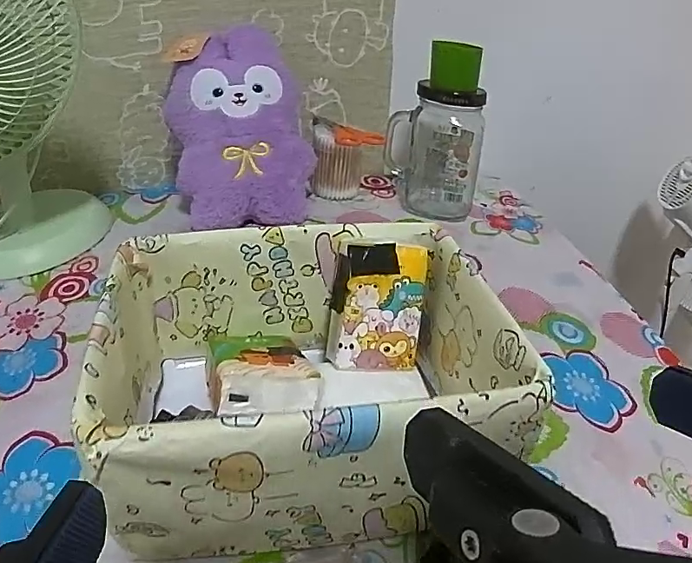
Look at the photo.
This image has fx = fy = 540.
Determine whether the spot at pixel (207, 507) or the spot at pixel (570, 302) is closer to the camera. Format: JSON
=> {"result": "spot at pixel (207, 507)"}
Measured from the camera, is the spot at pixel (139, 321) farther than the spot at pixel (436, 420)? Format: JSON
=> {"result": true}
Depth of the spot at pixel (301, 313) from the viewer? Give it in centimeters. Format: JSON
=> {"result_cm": 33.2}
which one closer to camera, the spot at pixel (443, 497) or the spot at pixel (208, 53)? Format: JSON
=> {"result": "spot at pixel (443, 497)"}
